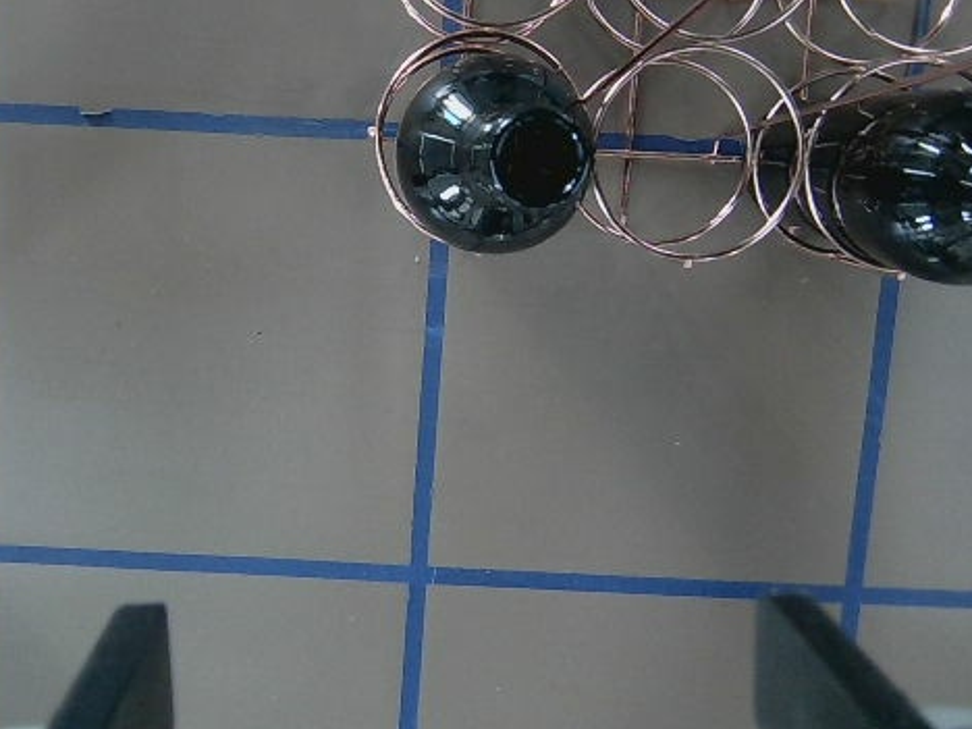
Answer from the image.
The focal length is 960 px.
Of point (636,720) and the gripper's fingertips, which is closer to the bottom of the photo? point (636,720)
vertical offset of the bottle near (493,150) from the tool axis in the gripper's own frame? up 7.9 centimetres
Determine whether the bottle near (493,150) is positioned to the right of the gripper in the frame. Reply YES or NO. YES
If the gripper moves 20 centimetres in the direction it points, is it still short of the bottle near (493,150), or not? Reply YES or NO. NO
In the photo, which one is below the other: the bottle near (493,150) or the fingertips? the fingertips
